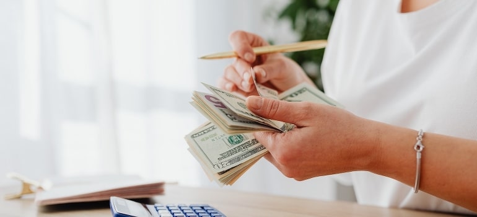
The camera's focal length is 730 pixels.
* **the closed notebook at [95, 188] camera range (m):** 0.772
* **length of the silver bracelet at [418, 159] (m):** 0.057
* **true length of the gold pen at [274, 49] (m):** 0.148
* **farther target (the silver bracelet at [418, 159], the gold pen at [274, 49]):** gold pen
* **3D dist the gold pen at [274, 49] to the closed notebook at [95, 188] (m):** 0.254
